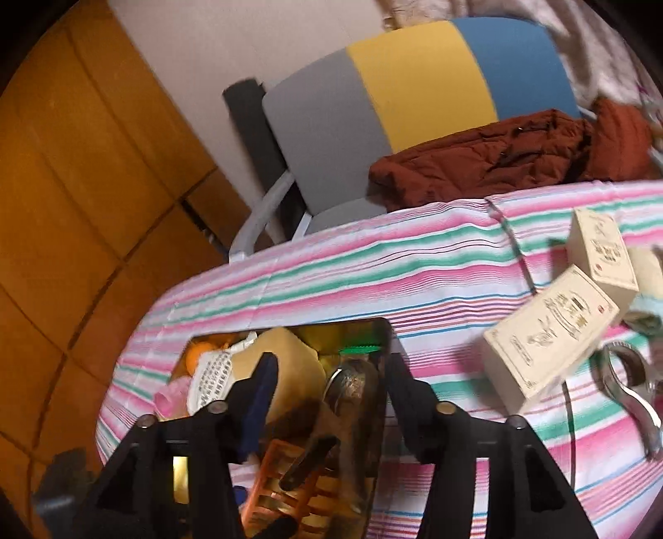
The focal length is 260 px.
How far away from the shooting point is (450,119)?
58.3 cm

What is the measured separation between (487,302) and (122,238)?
103.6cm

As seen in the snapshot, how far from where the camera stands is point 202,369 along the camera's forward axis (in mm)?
221

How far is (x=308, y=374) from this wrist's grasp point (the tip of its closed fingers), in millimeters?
65

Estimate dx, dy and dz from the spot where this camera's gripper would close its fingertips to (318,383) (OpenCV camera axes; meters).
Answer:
(-0.010, 0.036, 0.060)

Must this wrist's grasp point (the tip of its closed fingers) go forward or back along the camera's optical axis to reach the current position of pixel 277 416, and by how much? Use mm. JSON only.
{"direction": "forward", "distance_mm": 41}

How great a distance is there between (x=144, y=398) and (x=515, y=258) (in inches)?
23.88

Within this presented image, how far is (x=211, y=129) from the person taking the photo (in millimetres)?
1012

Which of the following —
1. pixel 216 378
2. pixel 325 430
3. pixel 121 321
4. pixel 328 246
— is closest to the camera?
pixel 325 430

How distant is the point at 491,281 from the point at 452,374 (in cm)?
10.0

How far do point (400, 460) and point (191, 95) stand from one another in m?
1.510

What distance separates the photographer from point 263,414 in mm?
83

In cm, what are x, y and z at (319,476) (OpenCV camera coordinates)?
(-0.8, 13.7, 15.2)

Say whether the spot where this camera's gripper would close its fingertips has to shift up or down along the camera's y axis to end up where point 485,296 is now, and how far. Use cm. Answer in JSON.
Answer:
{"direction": "up", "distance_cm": 3.1}

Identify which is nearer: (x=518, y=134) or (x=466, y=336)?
(x=466, y=336)

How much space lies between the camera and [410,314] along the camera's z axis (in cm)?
22.6

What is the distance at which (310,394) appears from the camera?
0.179 m

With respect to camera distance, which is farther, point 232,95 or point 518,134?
point 232,95

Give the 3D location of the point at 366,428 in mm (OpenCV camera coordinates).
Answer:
(21, 79, 129)

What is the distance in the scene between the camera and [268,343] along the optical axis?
0.203 meters

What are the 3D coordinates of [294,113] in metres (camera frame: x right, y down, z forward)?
(-0.125, -0.618, 0.730)

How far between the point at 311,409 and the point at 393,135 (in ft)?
2.591

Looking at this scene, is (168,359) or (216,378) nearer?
(216,378)

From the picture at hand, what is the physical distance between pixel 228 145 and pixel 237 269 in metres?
0.990

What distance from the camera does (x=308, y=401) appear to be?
178 millimetres

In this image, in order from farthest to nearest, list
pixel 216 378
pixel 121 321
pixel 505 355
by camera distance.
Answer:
pixel 121 321
pixel 216 378
pixel 505 355

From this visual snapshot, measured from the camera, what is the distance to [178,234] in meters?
0.922
